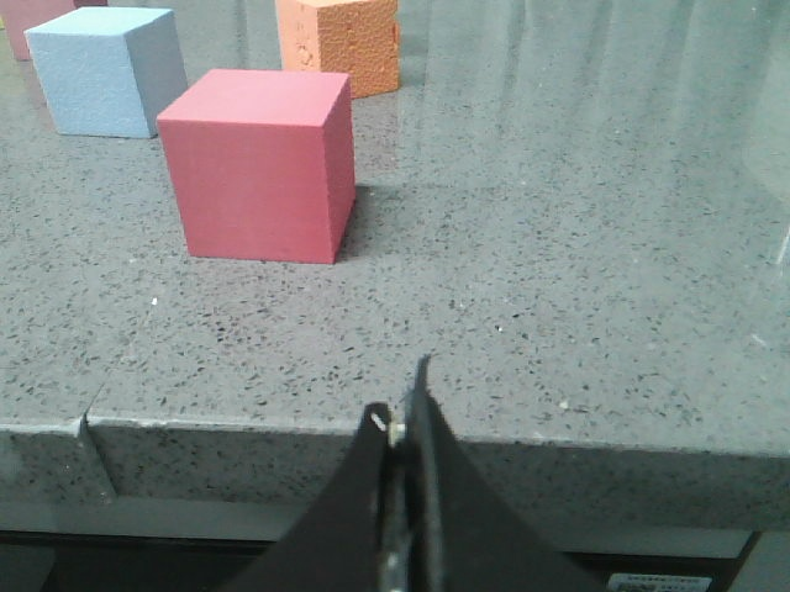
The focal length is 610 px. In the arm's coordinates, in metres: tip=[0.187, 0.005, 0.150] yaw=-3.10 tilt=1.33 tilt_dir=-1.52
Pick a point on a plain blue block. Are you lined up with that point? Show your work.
Plain blue block: at (101, 68)
Spot straight below the gripper: (415, 583)
Gap right in the picture ~ -0.164 m
Gap up in the picture ~ 0.271 m
Picture right, in the arm's axes = (cos(yaw), sin(yaw)) = (cos(-3.10), sin(-3.10)) = (-0.999, -0.042)
Picture up, in the arm's axes = (-sin(yaw), cos(yaw)) = (0.042, -0.999)
Move = gap right * picture right + gap up * picture up = -0.164 * (-0.999, -0.042) + 0.271 * (0.042, -0.999) = (0.175, -0.264) m
New position = tip + move = (0.187, 0.005) + (0.175, -0.264) = (0.362, -0.259) m
Distance to move = sqrt(0.175**2 + (-0.264)**2) = 0.317 m
Lined up (within 0.02 m)? 0.317 >= 0.02, so no
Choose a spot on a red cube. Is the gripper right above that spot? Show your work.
Red cube: at (259, 164)
Spot straight below the gripper: (415, 583)
Gap right in the picture ~ -0.051 m
Gap up in the picture ~ 0.135 m
Picture right, in the arm's axes = (cos(yaw), sin(yaw)) = (cos(-3.10), sin(-3.10)) = (-0.999, -0.042)
Picture up, in the arm's axes = (-sin(yaw), cos(yaw)) = (0.042, -0.999)
Move = gap right * picture right + gap up * picture up = -0.051 * (-0.999, -0.042) + 0.135 * (0.042, -0.999) = (0.057, -0.133) m
New position = tip + move = (0.187, 0.005) + (0.057, -0.133) = (0.244, -0.128) m
Distance to move = sqrt(0.057**2 + (-0.133)**2) = 0.145 m
Lined up (within 0.02 m)? 0.145 >= 0.02, so no
